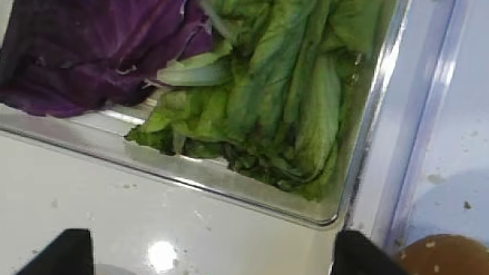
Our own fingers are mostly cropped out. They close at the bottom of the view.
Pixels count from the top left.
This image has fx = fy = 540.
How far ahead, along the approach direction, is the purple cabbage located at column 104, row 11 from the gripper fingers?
Roughly 15.1 centimetres
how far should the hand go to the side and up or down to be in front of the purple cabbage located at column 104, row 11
Left by 4.9 centimetres, up by 3.0 centimetres
